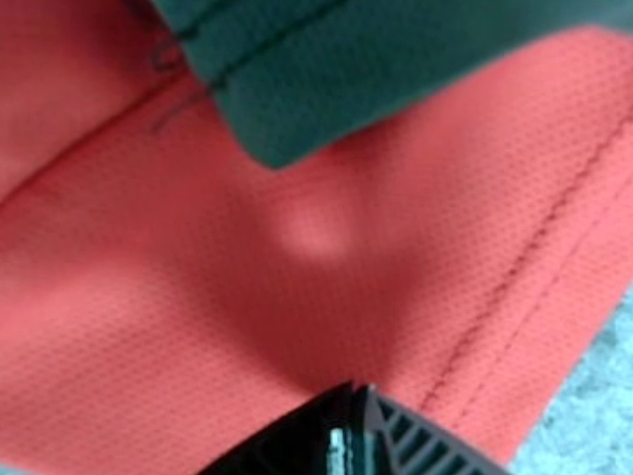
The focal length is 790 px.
What's the length of the vector from point column 225, row 468 to the red cloth at column 186, row 258, in centimeters? Round it. Tell me briefly. Close to 3 cm.
hey which is further back, point column 225, row 468 or point column 602, row 355
Answer in a sentence. Point column 602, row 355 is deeper.
how far is it point column 602, row 355 to point column 371, row 378
(Unit: centimeters) Round it. Tell me briefly. Around 4 cm.
Are the camera and the red cloth at column 186, row 258 more than 26 cm apart? Write 1 for yes and 0 for no. 0
Point column 371, row 378 — depth, in centimeters? Round it. Tell me briefly. 12 cm.
what is distance of point column 581, row 381 to the camera
(Unit: centimeters) Round it. Tell me briefly. Looks like 13 cm.
Say the depth of point column 49, row 131. (Unit: centimeters) Round it. Tell me briefly. Approximately 12 cm.
